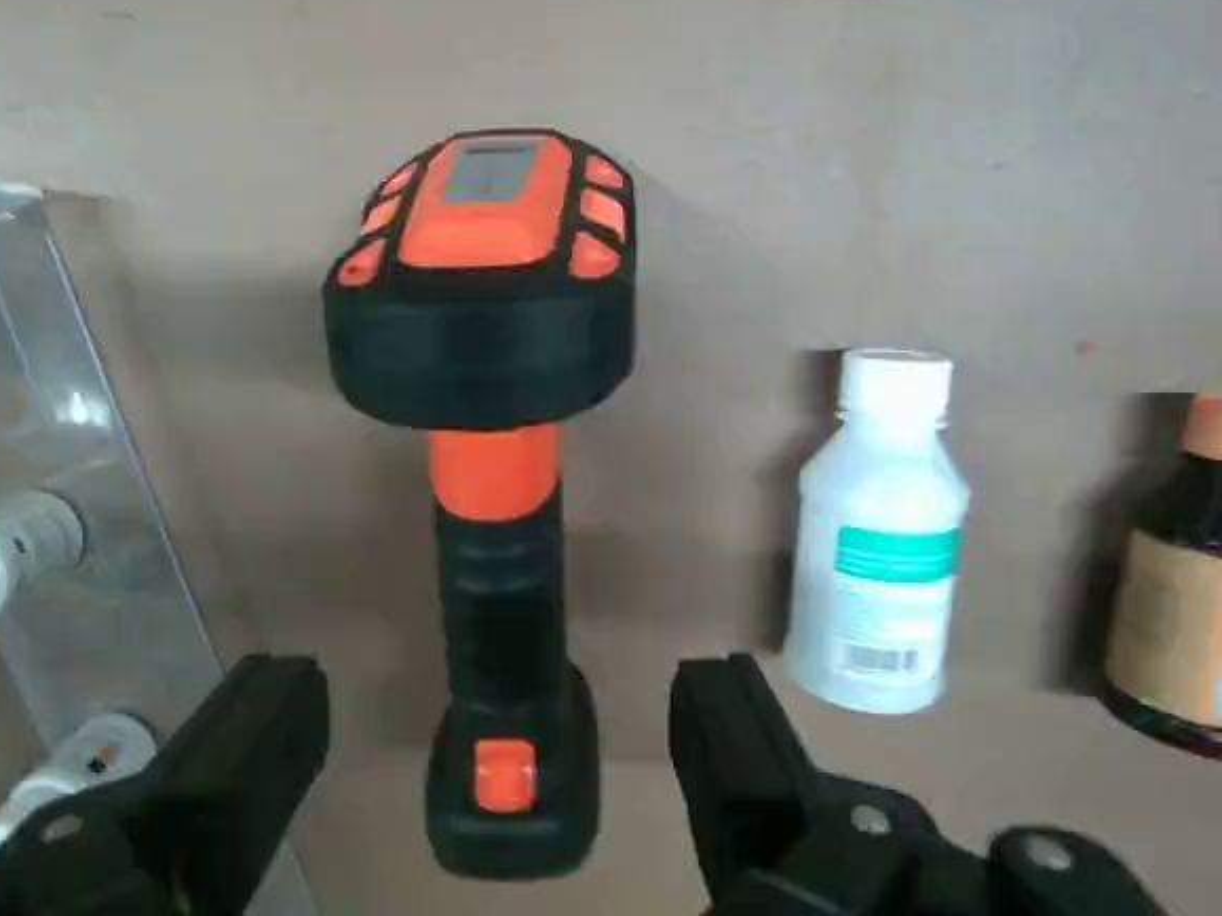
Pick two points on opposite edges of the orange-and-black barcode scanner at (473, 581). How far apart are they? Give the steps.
Physical size ≈ 19.6 cm
Edges: (468, 872), (482, 131)
Size in the image = sqrt((482 - 468)^2 + (872 - 131)^2) = 741 px
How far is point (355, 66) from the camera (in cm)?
23.9
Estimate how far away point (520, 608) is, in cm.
19.3
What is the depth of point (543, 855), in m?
0.204
